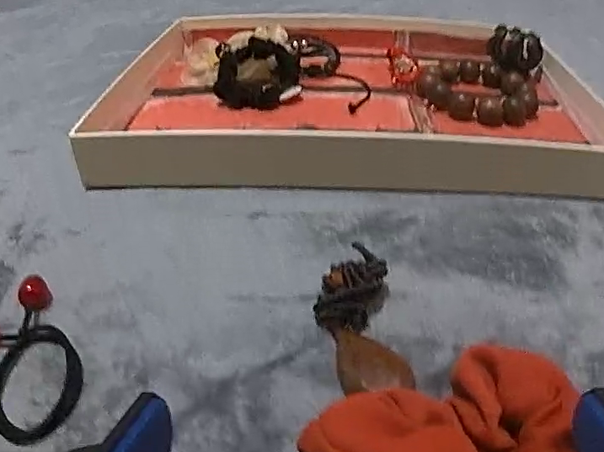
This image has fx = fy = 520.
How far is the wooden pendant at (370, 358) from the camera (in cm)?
19.2
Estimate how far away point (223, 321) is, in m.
0.202
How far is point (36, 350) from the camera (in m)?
0.183
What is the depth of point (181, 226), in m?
0.248
